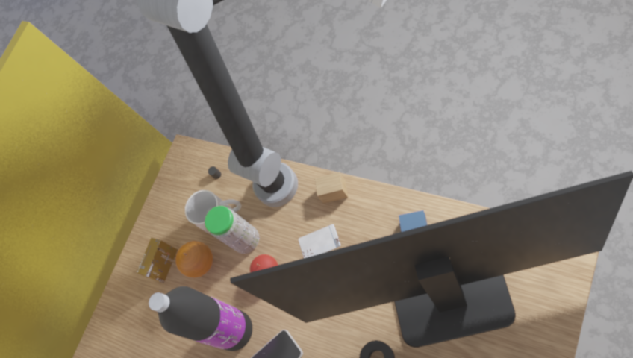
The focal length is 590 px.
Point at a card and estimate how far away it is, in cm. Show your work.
Pixel: (319, 242)
Edge pixels: (301, 249), (336, 235)
Span in the image = √((336 − 301)² + (249 − 235)²) = 38 px
Physical span ≈ 8.5 cm
Depth = focal length × physical span / span in the image = 590 × 8.5 / 38 = 132.0 cm
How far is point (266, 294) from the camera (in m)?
0.950
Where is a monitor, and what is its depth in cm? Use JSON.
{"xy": [432, 256], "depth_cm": 91.6}
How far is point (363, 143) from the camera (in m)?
2.148
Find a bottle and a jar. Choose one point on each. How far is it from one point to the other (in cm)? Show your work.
Bottle: pixel (202, 318), depth ≈ 107.6 cm
Jar: pixel (231, 229), depth ≈ 123.1 cm
Gap across the image ≈ 15.2 cm
Depth gap = 123.1 − 107.6 = 15.5 cm
Total distance = √(gap across the image² + depth gap²) = √(15.2² + 15.5²) = 21.7 cm
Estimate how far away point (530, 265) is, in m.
1.058
